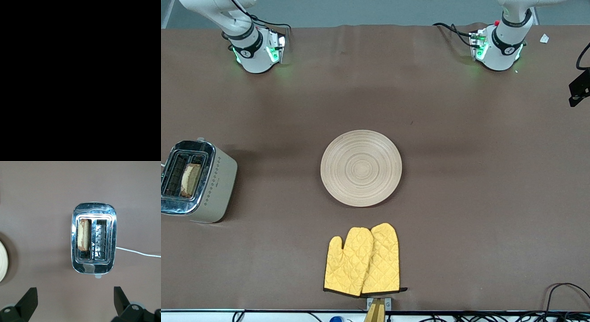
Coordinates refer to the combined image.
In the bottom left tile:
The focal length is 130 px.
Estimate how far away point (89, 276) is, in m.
0.631
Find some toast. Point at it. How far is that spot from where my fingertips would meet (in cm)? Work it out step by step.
Where the fingertips would meet: at (75, 289), depth ≈ 16.4 cm
Toast: at (83, 234), depth ≈ 42.6 cm
Ahead = object depth − fingertip depth = 42.6 − 16.4 = 26.2 cm
Right of the fingertips ≈ 1.0 cm
Down from the fingertips ≈ -8.3 cm
Straight-line distance = √(ahead² + right² + down²) = √(26.2² + 1.0² + (-8.3)²) = 27.5 cm
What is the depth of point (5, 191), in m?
0.611
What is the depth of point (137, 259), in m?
0.608
